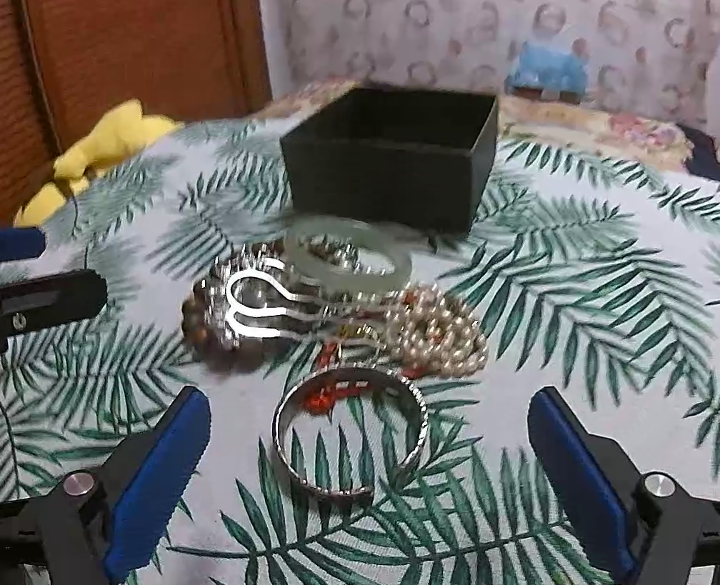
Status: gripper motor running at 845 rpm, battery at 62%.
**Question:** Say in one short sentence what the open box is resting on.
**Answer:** The box is on a white cloth printed with leaves.

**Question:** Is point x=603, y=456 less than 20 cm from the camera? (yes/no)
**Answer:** Yes

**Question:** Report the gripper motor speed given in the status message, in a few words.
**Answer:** 845 rpm

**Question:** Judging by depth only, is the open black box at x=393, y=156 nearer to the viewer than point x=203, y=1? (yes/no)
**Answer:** Yes

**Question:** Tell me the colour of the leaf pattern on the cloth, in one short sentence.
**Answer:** The leaf pattern is green.

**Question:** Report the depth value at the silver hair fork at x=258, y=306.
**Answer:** 22.3 cm

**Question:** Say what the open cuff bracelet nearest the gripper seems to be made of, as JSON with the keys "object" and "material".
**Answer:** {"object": "open cuff bracelet", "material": "silver-coloured metal"}

